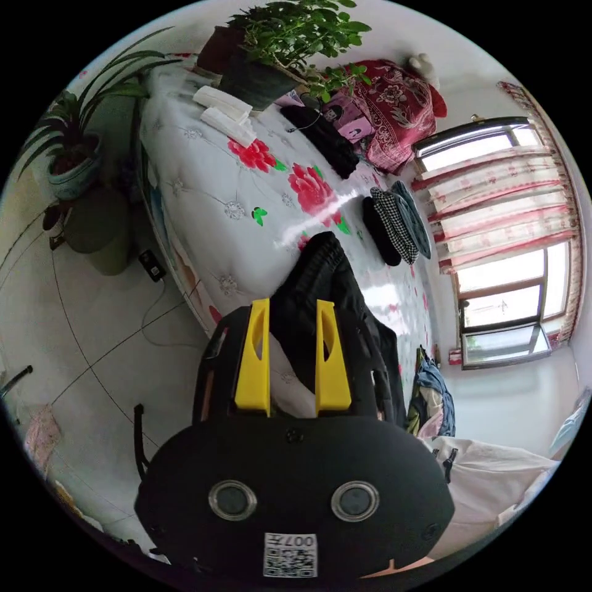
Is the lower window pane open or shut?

It's open.

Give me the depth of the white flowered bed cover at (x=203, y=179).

9.7 inches or so.

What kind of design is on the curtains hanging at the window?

The pale curtains have a reddish floral-looking print.

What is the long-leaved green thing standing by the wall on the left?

It is a potted plant with long, narrow leaves.

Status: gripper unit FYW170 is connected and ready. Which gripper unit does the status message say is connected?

FYW170

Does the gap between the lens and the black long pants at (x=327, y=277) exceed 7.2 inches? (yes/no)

yes

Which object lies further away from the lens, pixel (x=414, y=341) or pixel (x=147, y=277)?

Pixel (x=414, y=341), by depth.

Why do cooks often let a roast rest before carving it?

Resting helps the meat keep more of its juices when it is cut.

